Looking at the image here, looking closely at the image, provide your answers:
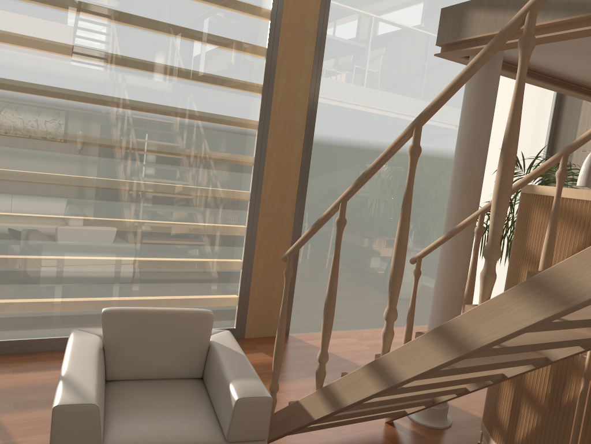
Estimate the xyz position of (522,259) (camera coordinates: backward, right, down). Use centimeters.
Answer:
(-290, 129, 21)

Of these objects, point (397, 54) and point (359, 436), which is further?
point (397, 54)

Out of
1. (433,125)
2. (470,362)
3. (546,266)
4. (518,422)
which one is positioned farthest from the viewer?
(433,125)

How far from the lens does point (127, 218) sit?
3944 mm

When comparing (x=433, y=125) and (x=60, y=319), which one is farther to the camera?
(x=433, y=125)

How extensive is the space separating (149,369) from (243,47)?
106 inches

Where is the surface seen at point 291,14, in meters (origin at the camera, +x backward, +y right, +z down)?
(-4.35, -0.03, -1.76)

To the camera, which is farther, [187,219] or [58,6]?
[187,219]

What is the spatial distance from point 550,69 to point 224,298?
10.2ft

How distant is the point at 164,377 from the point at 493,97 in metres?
2.55

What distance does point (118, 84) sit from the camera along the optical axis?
3.77 m

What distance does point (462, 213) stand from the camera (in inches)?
128

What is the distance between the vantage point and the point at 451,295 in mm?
3312

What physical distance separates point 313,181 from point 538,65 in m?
2.05

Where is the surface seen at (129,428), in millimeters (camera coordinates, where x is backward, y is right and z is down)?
(-2181, -707, 877)

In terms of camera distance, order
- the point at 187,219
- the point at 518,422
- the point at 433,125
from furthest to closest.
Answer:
the point at 433,125
the point at 187,219
the point at 518,422

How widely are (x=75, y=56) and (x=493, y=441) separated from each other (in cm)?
368

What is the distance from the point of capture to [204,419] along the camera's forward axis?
2326mm

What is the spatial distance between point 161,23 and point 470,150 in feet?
7.99

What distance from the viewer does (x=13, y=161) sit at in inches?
138

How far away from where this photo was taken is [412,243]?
215 inches

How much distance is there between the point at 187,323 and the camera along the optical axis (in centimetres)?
274

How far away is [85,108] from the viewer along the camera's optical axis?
145 inches
